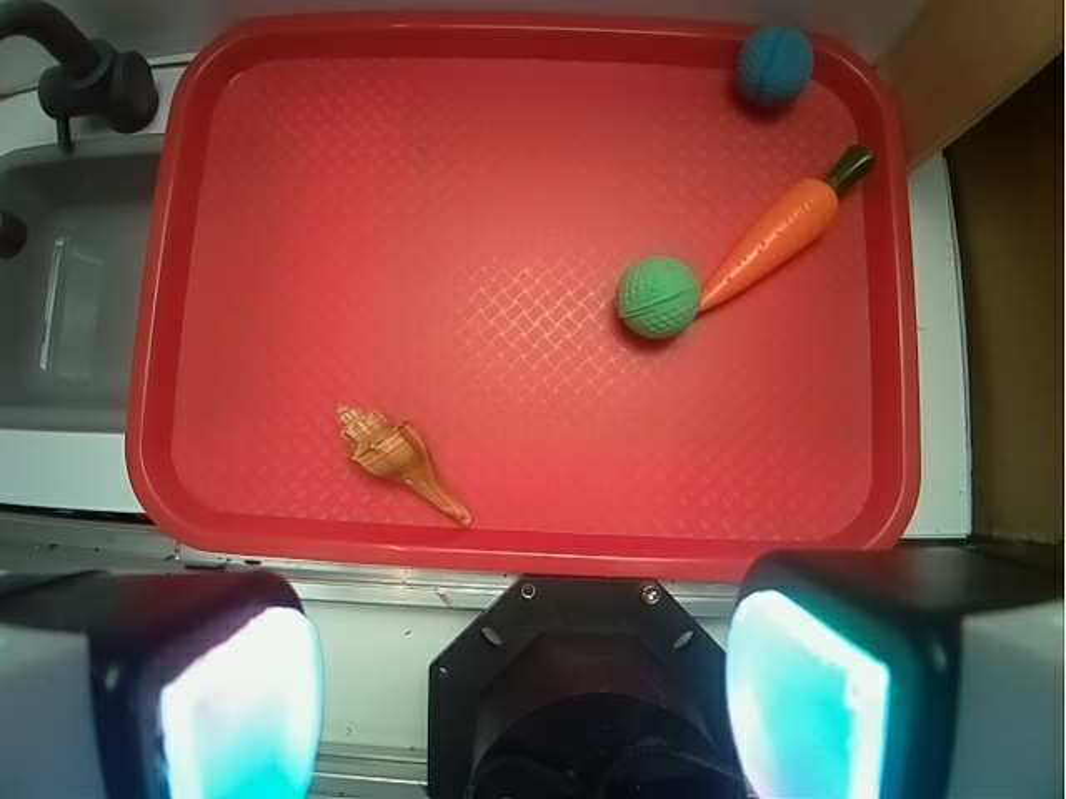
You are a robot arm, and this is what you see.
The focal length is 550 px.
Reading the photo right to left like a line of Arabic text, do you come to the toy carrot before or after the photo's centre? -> Before
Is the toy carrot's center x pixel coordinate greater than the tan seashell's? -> Yes
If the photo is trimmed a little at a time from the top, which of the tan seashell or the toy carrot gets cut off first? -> The toy carrot
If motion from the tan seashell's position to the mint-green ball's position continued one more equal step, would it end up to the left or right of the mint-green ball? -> Right
